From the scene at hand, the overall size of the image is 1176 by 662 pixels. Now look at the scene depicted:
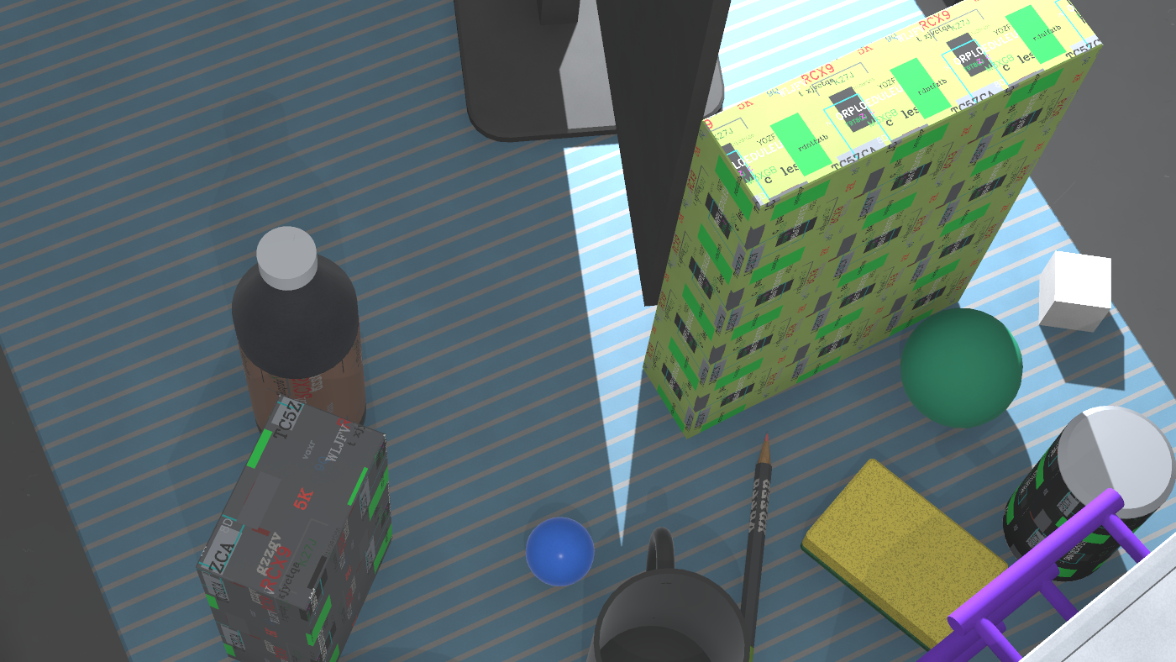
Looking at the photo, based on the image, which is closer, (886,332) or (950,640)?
(950,640)

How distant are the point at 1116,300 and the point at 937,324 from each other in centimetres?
101.9

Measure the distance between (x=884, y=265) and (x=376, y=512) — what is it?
1.027ft

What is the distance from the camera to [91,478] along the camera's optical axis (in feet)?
3.721

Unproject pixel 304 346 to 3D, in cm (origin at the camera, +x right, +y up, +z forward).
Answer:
(-14.9, -0.8, 101.1)

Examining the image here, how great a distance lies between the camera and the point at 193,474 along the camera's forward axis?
1140 mm

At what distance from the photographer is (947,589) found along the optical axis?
3.666 ft

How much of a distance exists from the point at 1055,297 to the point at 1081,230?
978mm

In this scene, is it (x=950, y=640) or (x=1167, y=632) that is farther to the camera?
(x=950, y=640)

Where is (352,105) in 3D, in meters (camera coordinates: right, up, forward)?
(-0.153, 0.147, 1.253)

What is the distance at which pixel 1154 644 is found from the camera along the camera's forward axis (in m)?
0.799

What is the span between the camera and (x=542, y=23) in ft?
4.185

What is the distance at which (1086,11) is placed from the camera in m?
2.255

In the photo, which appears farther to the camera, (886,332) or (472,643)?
(886,332)

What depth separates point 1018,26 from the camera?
958mm

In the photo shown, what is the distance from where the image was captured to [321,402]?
1.072 m

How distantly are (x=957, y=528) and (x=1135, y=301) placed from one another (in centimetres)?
104.6
